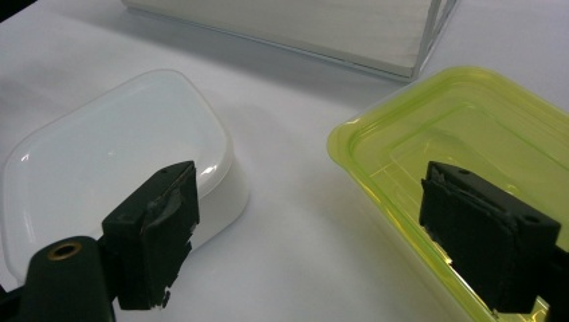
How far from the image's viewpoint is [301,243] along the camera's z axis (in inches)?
7.50

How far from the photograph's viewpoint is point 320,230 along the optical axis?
0.193m

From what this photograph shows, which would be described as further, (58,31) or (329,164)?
(58,31)

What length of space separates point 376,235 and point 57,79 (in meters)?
0.382

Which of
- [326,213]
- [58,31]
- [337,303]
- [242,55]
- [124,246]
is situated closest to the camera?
[124,246]

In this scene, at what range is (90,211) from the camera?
0.484 feet

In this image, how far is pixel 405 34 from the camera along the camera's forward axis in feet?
0.844

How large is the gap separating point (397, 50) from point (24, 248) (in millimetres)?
283

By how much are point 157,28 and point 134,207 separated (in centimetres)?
36.4

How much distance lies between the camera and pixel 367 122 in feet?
0.732

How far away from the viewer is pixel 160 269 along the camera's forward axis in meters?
0.071

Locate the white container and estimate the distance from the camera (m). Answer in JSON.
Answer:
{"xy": [113, 161], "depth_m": 0.164}

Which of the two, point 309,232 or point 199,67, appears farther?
point 199,67

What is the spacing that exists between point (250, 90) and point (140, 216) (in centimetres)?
22.5

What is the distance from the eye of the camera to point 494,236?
0.224 ft

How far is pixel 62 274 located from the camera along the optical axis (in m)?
0.055

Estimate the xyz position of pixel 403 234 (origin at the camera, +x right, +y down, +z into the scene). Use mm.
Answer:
(73, 45, 178)

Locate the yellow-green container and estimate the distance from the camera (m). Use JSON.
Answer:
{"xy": [469, 134], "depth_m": 0.212}

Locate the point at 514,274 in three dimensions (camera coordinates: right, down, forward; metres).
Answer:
(0.052, 0.025, 0.065)
